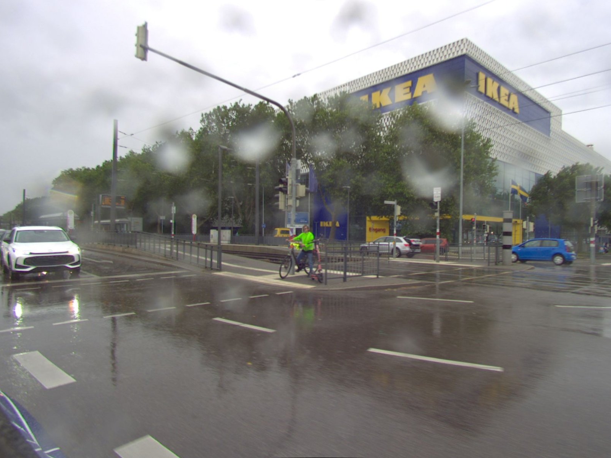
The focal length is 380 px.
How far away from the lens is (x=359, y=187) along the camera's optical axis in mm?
45465

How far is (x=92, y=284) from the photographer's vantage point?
11428 millimetres

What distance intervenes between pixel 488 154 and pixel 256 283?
125 feet

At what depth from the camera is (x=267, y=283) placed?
11342 mm

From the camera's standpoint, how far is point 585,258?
1950 cm

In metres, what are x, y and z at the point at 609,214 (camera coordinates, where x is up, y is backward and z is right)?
(1.59, -42.14, 34.89)

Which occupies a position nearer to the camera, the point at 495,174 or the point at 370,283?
the point at 370,283

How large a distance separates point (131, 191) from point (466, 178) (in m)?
58.4

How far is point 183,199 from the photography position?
3043 inches

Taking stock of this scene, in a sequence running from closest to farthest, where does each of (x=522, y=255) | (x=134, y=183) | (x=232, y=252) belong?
(x=522, y=255), (x=232, y=252), (x=134, y=183)

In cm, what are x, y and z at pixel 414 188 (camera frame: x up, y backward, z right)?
(394, -3795, 1101)

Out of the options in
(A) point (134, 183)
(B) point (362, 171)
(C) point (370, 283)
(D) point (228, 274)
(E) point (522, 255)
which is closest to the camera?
(C) point (370, 283)

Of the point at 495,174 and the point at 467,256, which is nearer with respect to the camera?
the point at 467,256

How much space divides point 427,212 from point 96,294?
34697 millimetres

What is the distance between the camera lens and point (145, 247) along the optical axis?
66.3 ft

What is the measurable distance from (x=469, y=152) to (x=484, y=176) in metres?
5.21

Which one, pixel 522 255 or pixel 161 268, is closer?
pixel 161 268

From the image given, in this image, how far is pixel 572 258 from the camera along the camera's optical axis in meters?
20.1

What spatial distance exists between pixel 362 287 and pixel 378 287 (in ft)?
1.31

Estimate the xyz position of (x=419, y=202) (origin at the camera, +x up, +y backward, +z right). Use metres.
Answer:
(2.70, -38.93, 11.84)

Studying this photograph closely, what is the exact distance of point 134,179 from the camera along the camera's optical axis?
6434 centimetres

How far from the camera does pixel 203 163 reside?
5390 centimetres

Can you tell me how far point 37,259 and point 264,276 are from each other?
272 inches
